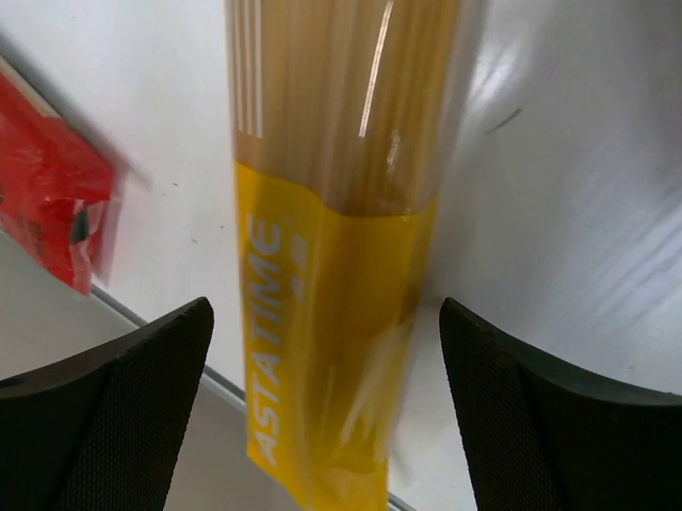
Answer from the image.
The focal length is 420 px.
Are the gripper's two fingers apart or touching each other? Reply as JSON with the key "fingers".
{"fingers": "apart"}
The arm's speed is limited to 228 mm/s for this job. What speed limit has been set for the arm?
The arm's speed limit is 228 mm/s.
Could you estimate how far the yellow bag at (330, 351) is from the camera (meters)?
0.136 meters
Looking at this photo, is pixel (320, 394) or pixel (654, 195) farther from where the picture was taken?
pixel (320, 394)
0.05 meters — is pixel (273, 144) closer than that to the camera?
no
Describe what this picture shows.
A clear and yellow package of long, thin pasta-like strands lies on a pale surface between two dark gripper fingers, with a shiny red packet off to the left.
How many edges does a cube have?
Twelve edges
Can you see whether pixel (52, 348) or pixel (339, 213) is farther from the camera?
pixel (52, 348)
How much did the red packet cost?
Can't tell from the photo.
